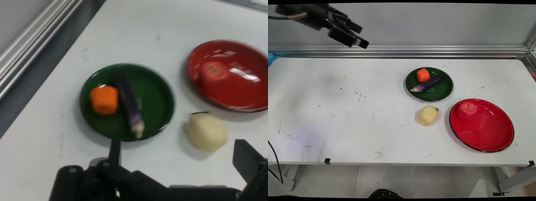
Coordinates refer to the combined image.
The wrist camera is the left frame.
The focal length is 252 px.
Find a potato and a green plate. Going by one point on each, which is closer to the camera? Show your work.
Potato: pixel (207, 132), depth ≈ 51.7 cm
Green plate: pixel (157, 100), depth ≈ 60.9 cm
Depths: 51.7 < 60.9
Closer to the camera: potato
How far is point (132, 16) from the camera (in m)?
0.790
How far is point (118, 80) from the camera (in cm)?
60.9
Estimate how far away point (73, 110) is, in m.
0.591
